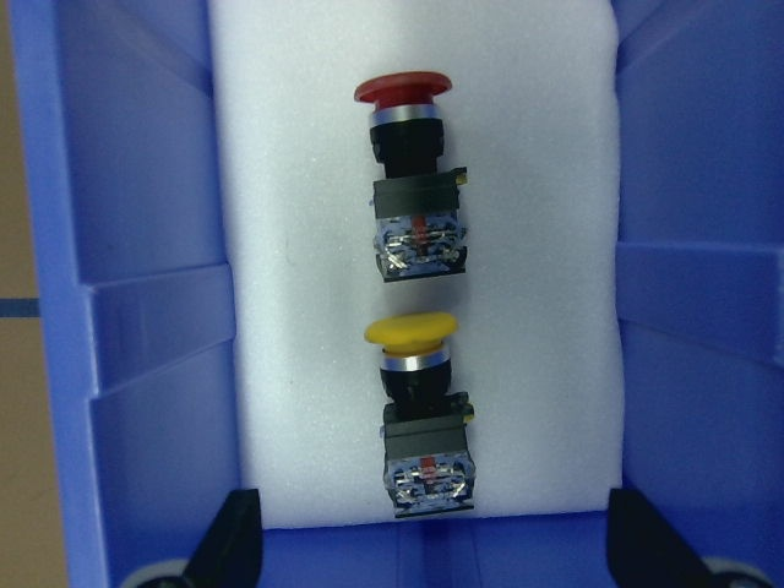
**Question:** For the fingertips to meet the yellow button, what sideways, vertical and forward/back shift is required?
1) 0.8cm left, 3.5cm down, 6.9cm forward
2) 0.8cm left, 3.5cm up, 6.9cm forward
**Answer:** 2)

